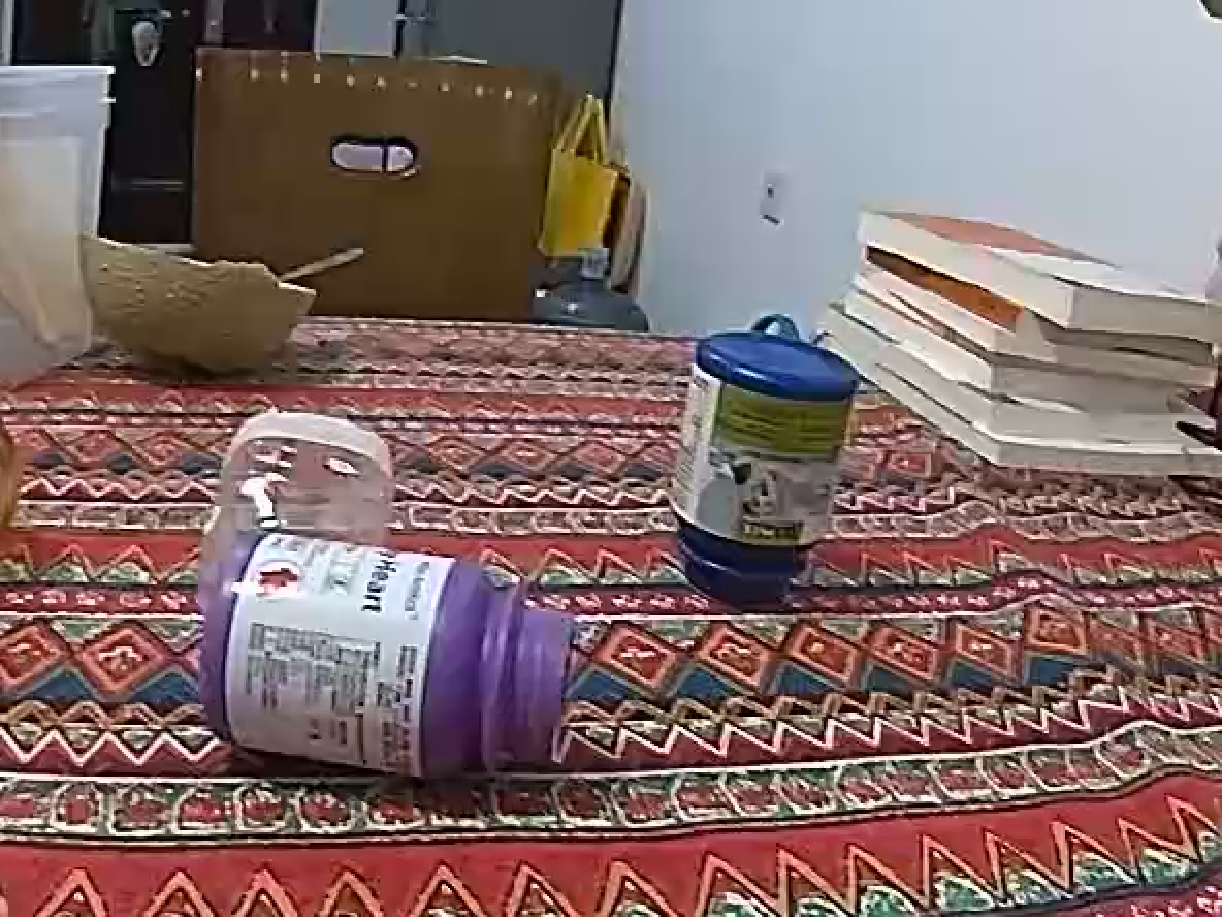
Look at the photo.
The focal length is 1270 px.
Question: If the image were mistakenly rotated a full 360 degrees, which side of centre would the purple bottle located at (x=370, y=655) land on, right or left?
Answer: left

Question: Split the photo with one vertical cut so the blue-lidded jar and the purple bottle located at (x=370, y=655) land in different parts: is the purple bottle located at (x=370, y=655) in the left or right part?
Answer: left

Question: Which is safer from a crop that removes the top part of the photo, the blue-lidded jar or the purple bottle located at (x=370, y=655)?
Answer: the purple bottle

